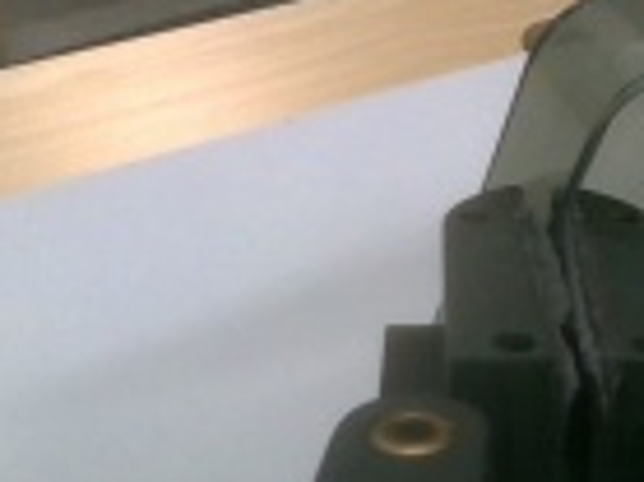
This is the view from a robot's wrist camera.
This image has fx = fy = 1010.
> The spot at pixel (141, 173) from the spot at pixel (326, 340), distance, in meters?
About 0.092 m
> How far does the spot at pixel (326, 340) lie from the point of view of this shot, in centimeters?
About 28.2 cm
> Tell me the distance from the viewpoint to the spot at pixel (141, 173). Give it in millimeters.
About 332 mm
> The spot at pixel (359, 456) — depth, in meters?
About 0.070 m
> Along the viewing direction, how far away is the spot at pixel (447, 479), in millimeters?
About 67 mm
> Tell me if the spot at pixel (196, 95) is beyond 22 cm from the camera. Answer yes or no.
Yes
